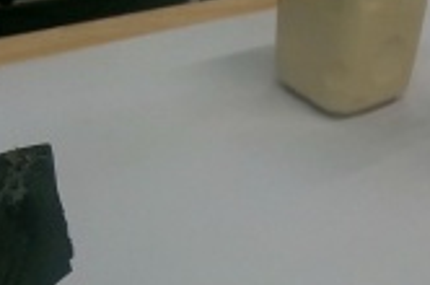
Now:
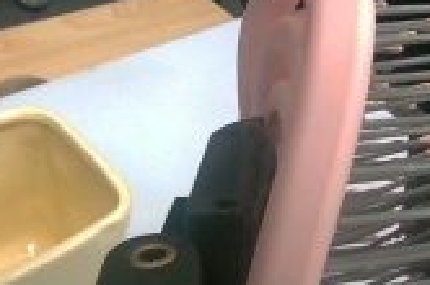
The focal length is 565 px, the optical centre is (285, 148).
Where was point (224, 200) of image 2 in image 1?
on the gripper
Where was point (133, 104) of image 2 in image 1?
hidden
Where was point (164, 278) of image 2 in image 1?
on the gripper
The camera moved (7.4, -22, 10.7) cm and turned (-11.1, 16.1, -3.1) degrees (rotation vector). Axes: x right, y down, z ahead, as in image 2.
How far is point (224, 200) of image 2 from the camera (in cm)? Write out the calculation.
Match in image 1: it moves with the camera, so can't triangulate
Estimated depth ≈ 8.2 cm
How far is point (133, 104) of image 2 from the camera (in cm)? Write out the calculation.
Match in image 1: hidden, so can't triangulate
Estimated depth ≈ 44.6 cm
